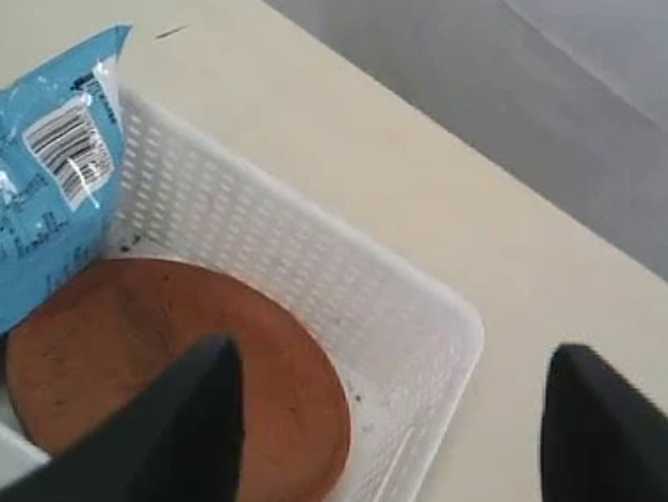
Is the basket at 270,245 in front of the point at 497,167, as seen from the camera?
yes
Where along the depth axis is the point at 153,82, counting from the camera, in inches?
20.3 inches
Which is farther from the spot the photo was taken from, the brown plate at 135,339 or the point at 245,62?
the point at 245,62
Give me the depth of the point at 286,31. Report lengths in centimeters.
57.3 centimeters
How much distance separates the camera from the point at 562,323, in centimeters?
51.0 centimeters
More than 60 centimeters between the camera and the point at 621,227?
yes
